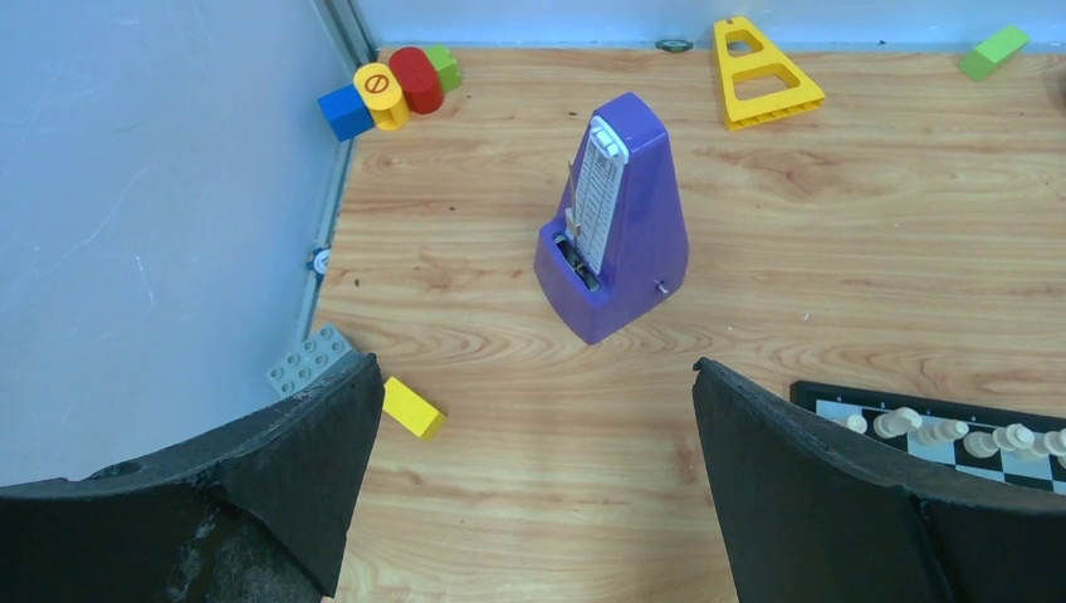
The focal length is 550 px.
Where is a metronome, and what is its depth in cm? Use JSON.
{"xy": [612, 241], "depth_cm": 35.3}
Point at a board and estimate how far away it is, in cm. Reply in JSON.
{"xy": [831, 401], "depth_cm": 40.9}
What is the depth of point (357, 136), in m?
0.55
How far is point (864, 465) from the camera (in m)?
0.08
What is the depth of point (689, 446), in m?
0.42
